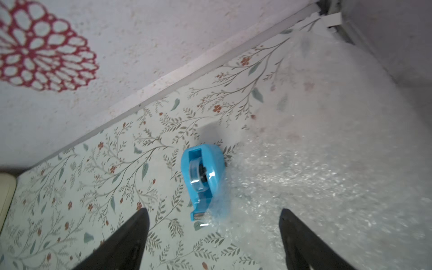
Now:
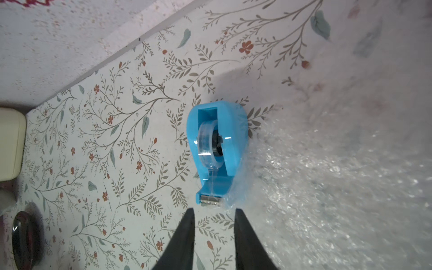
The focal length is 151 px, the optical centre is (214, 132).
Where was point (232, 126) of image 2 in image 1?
[213, 160]
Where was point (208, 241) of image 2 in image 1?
[203, 263]
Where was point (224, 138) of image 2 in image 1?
[207, 168]
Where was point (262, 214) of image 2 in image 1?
[242, 225]
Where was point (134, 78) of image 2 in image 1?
[136, 134]
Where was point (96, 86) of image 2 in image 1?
[101, 142]
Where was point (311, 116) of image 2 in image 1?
[262, 148]
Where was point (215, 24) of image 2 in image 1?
[196, 95]
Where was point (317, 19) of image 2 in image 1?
[255, 91]
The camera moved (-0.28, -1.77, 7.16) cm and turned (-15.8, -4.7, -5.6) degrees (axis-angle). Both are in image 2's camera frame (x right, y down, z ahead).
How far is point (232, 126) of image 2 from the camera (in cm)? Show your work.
Match in image 1: (213, 160)
Lens distortion: small
Corrected for the turn = (213, 160) rotated by (15.8, 4.7, 5.6) degrees = (225, 118)
Parallax in y = 118 - 126 = -8 px, too small to triangulate
Depth by eye ≈ 13.5 cm
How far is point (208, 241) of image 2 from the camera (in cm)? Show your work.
Match in image 1: (203, 263)
Lens distortion: small, but non-square pixels can throw off triangulation
Depth by eye ≈ 18.7 cm
